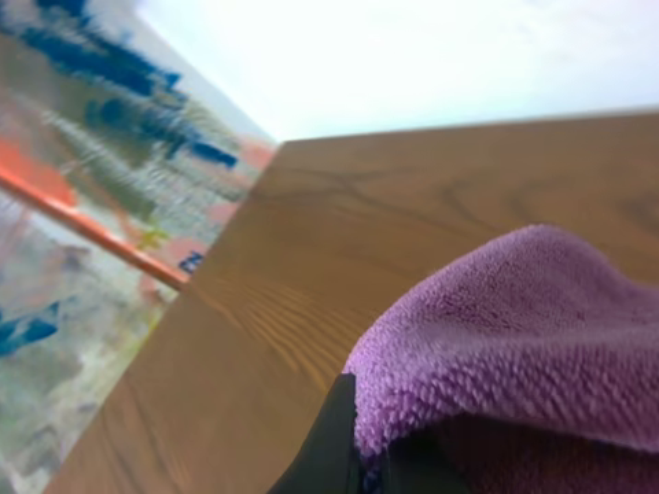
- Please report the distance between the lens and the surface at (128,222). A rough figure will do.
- 93 cm
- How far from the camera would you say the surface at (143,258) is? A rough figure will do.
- 96 cm
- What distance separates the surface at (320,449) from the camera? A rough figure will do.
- 6 cm
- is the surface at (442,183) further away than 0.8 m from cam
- No
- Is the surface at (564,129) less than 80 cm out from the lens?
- Yes
